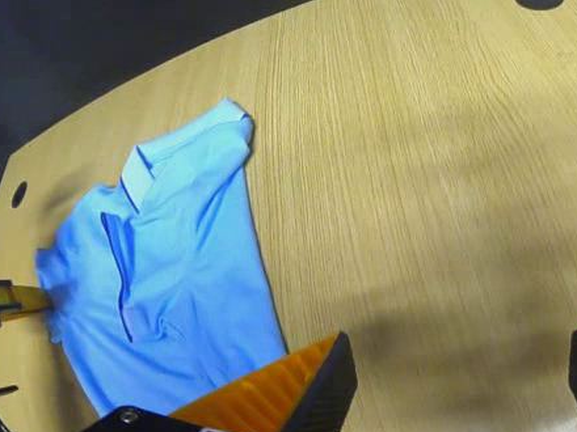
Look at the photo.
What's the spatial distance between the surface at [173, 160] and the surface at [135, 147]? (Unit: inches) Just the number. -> 3.8
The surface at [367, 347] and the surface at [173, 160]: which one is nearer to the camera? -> surface at [367, 347]
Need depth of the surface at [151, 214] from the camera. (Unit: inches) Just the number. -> 16.6
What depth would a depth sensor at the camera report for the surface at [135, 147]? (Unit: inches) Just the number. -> 19.5
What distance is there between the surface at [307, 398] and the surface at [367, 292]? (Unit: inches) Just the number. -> 6.9
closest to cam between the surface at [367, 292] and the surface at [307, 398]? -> surface at [307, 398]
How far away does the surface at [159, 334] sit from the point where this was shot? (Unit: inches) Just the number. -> 13.7
